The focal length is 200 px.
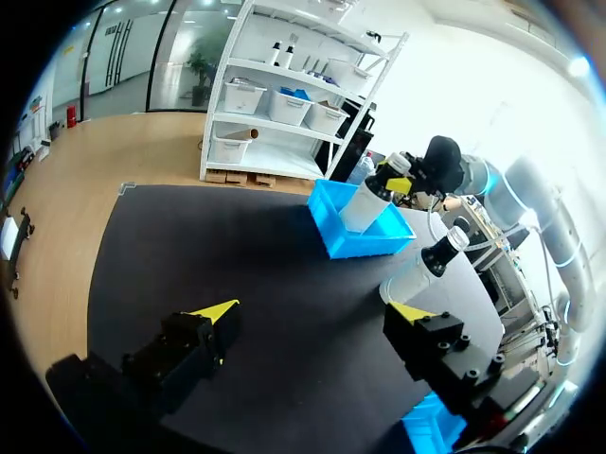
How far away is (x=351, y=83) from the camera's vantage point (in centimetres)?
118.2

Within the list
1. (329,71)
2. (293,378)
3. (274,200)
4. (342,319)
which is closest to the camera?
(293,378)

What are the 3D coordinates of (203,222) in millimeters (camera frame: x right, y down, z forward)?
(-193, -14, 316)

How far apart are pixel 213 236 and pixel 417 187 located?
0.36 m

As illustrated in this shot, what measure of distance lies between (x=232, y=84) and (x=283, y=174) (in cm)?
89.3

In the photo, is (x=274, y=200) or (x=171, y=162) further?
(x=171, y=162)

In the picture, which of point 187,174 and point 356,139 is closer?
point 187,174

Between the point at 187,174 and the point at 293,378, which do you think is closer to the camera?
the point at 293,378

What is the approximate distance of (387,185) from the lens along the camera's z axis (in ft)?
1.01

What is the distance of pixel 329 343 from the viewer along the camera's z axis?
0.27 m

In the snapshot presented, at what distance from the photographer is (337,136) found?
5.144 feet

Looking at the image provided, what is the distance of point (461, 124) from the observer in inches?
80.12

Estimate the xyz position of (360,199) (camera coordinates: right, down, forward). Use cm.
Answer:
(8.6, -5.7, 34.7)

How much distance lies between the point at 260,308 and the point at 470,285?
2.510 feet

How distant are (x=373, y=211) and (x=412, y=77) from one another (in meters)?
2.35

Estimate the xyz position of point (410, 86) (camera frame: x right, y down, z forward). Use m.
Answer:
(1.141, -1.676, 1.649)

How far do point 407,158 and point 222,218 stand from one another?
1.231 feet

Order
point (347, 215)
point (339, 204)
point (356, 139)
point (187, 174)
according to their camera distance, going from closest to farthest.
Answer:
point (347, 215), point (339, 204), point (187, 174), point (356, 139)

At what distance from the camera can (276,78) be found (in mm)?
1322

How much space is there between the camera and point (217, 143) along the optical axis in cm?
126.4

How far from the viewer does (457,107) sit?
1.82 metres

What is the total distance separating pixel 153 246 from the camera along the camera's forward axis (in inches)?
9.56

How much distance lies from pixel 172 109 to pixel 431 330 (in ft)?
10.97
